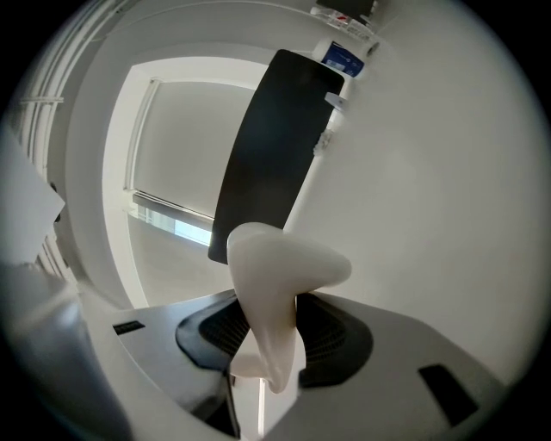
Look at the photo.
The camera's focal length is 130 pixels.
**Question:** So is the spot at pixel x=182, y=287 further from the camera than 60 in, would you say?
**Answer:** No.

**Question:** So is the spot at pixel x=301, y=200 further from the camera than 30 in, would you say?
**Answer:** No.

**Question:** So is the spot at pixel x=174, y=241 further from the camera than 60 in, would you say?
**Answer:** No.

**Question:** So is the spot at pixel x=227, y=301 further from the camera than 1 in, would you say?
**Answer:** Yes.

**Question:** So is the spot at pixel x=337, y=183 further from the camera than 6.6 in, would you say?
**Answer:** Yes.

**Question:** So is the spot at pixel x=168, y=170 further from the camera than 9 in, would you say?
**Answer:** Yes.

